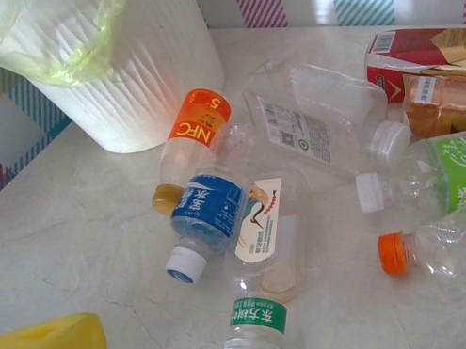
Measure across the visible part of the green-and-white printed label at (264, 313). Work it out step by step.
Physical span: about 3.7 cm
Edge pixels: (233, 309), (285, 317)
Span in the image = sqrt((285 - 233)^2 + (317 - 309)^2) = 53 px
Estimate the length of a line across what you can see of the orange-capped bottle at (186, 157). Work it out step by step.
Physical span: about 15.4 cm
Edge pixels: (163, 214), (214, 91)
Span in the image = sqrt((214 - 163)^2 + (214 - 91)^2) = 133 px
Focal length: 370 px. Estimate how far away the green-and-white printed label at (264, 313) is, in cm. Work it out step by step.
Distance = focal length * physical span / span in the image = 370 * 3.7 / 53 = 25.8 cm
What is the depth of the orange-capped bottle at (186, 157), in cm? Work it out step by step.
Distance = focal length * physical span / span in the image = 370 * 15.4 / 133 = 42.8 cm
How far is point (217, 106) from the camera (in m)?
0.428
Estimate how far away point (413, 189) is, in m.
0.280
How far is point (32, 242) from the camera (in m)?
0.457
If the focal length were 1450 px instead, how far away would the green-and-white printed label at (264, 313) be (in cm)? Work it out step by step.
Distance = focal length * physical span / span in the image = 1450 * 3.7 / 53 = 101.2 cm
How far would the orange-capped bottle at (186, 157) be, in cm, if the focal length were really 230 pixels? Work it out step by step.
Distance = focal length * physical span / span in the image = 230 * 15.4 / 133 = 26.6 cm
